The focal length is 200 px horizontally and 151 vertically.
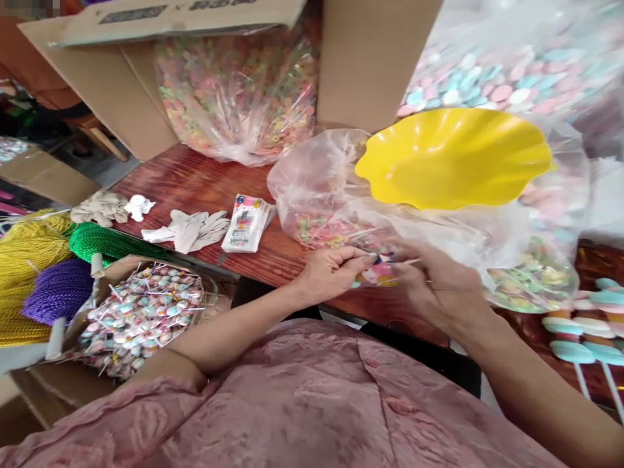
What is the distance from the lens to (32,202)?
4.037 feet

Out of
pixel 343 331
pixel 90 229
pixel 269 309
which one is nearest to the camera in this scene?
pixel 269 309

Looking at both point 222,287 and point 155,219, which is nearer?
point 155,219

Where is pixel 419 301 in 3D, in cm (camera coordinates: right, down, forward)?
(10.8, 9.3, 24.3)

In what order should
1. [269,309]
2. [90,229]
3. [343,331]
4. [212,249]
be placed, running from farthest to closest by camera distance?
[90,229], [212,249], [343,331], [269,309]

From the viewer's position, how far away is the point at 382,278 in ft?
0.887

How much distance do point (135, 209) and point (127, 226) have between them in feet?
0.196

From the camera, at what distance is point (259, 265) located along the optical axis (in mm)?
372

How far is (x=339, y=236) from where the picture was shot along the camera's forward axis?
0.394 metres

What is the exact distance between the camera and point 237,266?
1.204ft

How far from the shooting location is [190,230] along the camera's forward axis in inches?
13.84

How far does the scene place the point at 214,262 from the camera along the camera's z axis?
1.209 ft

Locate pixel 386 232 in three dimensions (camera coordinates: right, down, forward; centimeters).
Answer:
(12.9, -0.4, 40.9)

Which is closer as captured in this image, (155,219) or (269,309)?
(269,309)

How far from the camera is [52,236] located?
659 millimetres

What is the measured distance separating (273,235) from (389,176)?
0.301 m

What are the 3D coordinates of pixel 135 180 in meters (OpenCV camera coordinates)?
(-0.486, -0.200, 0.477)

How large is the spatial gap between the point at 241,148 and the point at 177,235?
0.311 meters

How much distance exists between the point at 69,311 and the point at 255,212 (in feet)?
2.527

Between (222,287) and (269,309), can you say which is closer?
(269,309)

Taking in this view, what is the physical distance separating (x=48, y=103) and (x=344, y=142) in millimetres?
1844

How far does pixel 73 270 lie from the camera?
0.606 m

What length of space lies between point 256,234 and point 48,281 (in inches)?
33.66
